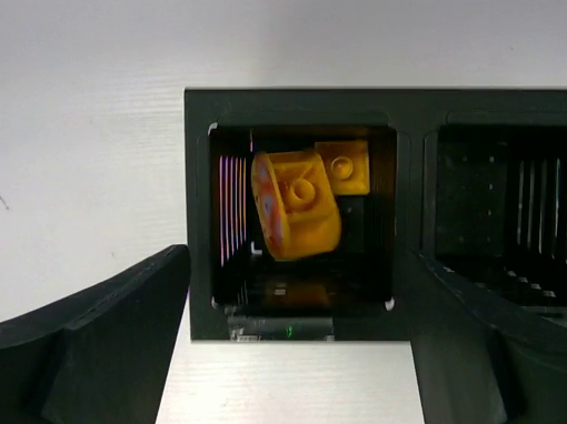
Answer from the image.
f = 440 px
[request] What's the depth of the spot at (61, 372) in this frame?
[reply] Approx. 77 millimetres.
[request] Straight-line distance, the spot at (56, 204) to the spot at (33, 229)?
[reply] Approx. 25 millimetres.
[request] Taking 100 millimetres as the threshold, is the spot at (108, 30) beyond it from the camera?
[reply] Yes.
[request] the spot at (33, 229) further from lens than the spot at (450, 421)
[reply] Yes.
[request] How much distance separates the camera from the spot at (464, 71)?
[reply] Approx. 285 millimetres.
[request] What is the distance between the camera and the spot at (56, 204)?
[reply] Approx. 317 millimetres.
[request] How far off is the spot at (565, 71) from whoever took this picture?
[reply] Approx. 280 millimetres.
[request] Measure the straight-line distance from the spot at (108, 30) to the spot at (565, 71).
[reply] Approx. 313 millimetres.
